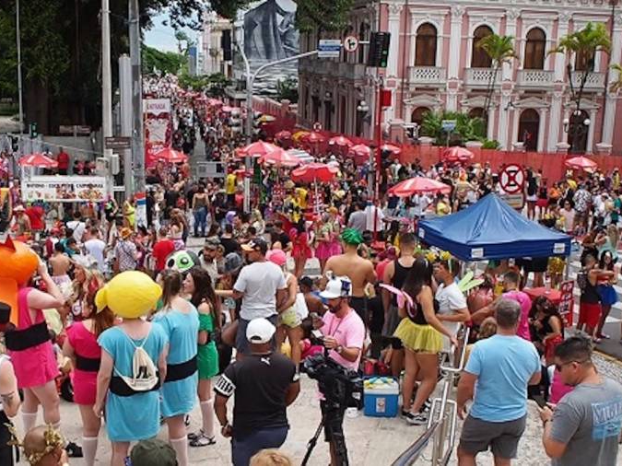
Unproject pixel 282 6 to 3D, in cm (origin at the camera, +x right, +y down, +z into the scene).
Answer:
(-148, -1169, 4236)

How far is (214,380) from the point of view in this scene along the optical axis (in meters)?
7.40

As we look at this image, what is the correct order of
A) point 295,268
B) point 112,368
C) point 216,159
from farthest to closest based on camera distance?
point 216,159 → point 295,268 → point 112,368

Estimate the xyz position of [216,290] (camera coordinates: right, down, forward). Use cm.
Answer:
(-105, 64, 905)

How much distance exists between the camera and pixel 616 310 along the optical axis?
1550 centimetres

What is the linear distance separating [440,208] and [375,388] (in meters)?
11.6

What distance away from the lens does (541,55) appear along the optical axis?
4242 centimetres

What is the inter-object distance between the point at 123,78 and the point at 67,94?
1333 cm

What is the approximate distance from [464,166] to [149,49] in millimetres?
44355

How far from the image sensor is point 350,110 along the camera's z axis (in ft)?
151

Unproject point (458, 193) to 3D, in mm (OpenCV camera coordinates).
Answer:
(4244, -1128, 23682)

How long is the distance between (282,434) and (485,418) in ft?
5.02

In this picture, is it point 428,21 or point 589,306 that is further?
point 428,21

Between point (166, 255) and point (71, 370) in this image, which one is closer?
point (71, 370)

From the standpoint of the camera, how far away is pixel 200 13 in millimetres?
36424

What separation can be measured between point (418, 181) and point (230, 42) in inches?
500

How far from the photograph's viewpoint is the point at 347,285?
710cm

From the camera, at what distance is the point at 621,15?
139 feet

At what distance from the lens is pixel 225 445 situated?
7.37 m

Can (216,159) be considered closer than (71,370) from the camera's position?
No

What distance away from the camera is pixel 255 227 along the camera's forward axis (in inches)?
573

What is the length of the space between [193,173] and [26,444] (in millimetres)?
23770

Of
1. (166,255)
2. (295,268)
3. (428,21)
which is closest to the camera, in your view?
(166,255)
